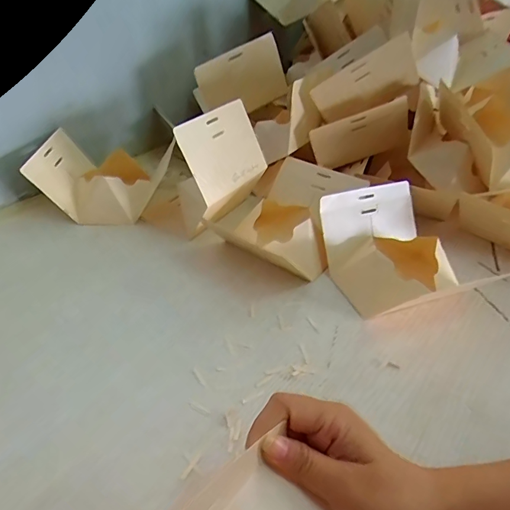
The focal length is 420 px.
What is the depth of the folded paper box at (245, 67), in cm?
60.7
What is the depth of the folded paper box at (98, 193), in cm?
57.8
